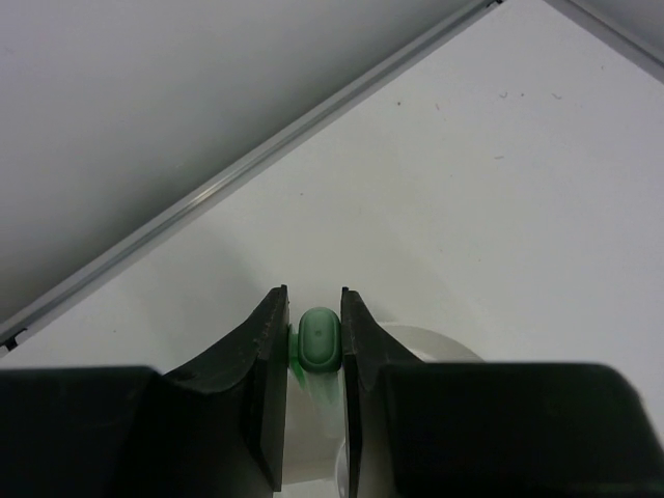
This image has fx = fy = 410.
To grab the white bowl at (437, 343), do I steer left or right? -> right
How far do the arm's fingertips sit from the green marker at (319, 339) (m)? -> 0.028 metres
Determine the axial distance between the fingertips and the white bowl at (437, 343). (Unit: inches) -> 1.0 inches
